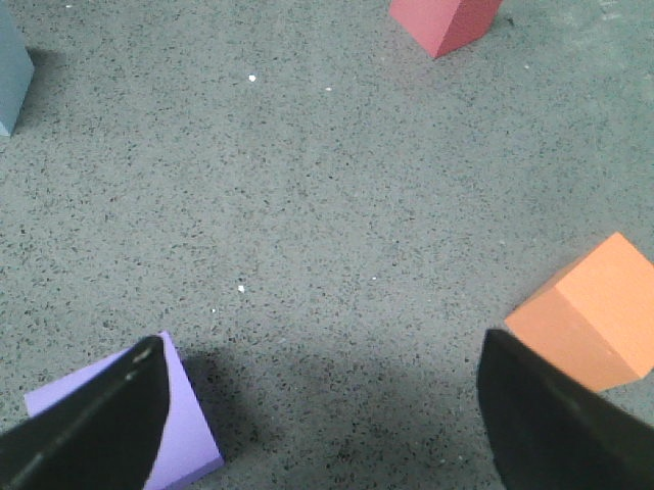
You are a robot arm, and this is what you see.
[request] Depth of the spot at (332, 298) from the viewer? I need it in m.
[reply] About 0.310 m.
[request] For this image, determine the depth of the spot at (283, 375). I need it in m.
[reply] About 0.285 m.
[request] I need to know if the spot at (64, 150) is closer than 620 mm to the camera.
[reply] Yes.
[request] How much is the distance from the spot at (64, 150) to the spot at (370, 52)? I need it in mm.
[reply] About 241 mm.
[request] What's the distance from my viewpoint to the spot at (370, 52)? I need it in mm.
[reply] About 412 mm.
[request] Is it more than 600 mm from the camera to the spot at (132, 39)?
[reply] No.
